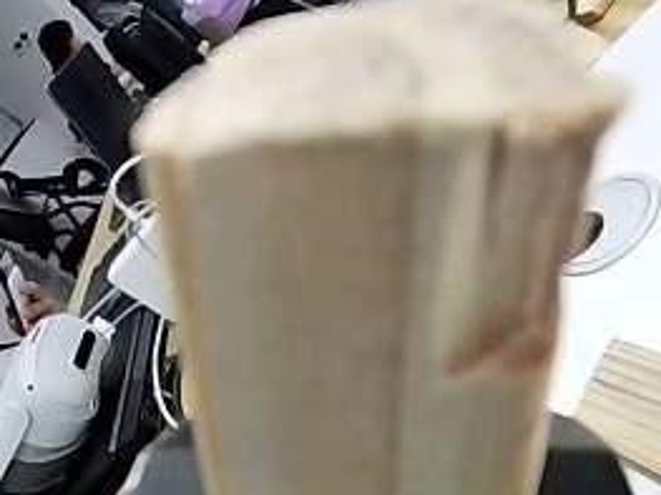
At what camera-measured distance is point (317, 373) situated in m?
0.06

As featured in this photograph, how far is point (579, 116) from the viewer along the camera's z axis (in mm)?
49

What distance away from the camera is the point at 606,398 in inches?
10.12

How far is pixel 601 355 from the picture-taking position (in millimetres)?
271

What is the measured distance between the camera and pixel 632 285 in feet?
1.02

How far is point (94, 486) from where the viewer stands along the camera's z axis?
62.8cm

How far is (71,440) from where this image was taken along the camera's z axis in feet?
2.15

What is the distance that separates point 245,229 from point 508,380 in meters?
0.02

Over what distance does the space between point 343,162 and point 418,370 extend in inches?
0.63

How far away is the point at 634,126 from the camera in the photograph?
381 mm

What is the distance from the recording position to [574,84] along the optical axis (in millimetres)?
51

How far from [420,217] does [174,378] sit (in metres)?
0.66

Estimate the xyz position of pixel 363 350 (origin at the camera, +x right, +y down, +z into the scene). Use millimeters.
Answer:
(2, 7, 54)

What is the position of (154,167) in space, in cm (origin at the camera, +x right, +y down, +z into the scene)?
(-1.2, -0.5, 5.3)

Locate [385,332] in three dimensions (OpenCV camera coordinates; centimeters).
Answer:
(0.4, 0.6, 5.3)

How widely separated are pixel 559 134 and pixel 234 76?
23 millimetres

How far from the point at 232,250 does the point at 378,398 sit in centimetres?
1.5
